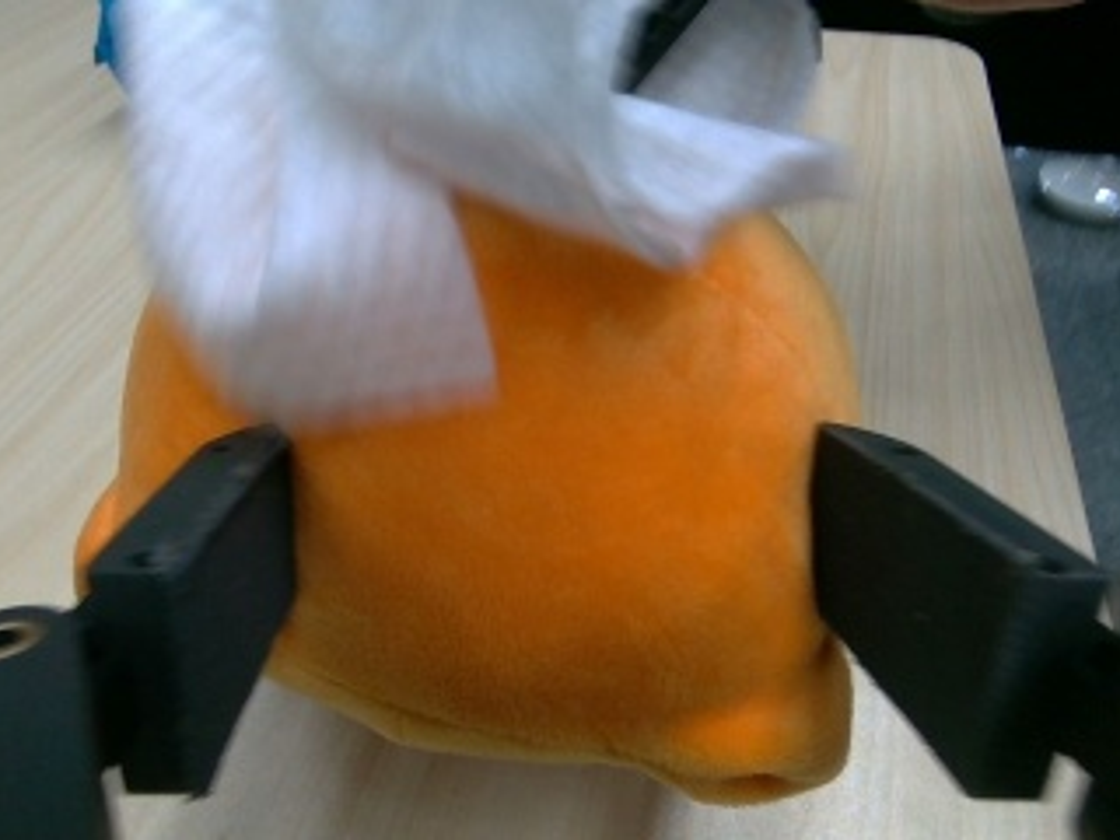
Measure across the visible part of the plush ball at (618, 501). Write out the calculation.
Actual size ≈ 6.0 cm
Edge pixels: (295, 482), (805, 513)
Size in pixels = sqrt((805 - 295)^2 + (513 - 482)^2) = 511 px
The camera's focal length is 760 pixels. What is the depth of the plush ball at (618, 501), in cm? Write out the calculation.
Depth = focal length * actual size / size in pixels = 760 * 6.0 / 511 = 8.9 cm
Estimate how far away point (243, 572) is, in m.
0.075
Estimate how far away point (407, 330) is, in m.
0.082
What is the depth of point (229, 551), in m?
0.072
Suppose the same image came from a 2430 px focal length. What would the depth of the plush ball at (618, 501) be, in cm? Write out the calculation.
Depth = focal length * actual size / size in pixels = 2430 * 6.0 / 511 = 28.5 cm
